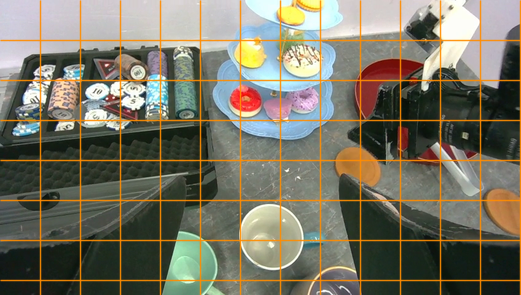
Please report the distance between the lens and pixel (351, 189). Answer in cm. ~12.7 centimeters
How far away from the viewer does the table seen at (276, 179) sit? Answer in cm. ~48.8 centimeters
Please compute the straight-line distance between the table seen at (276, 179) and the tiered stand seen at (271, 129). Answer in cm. ~10.4 centimeters
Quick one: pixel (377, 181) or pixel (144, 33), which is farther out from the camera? Pixel (144, 33)
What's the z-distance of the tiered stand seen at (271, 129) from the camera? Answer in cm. ~53.1 centimeters
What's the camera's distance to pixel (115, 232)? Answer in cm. ~7.7 centimeters
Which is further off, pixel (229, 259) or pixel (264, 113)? Pixel (264, 113)
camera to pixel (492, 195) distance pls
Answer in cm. ~51.1 centimeters
